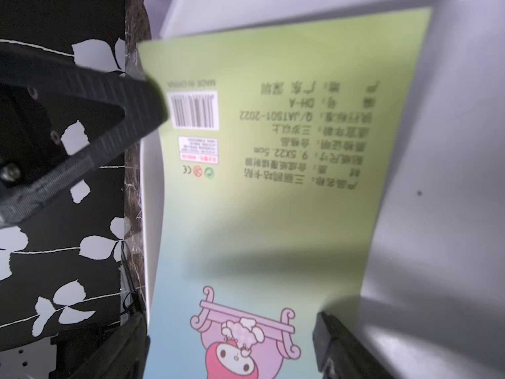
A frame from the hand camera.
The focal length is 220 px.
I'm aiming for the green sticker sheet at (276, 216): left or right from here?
right

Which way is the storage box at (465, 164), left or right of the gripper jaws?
right

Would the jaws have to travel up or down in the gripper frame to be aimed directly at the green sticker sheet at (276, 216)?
up

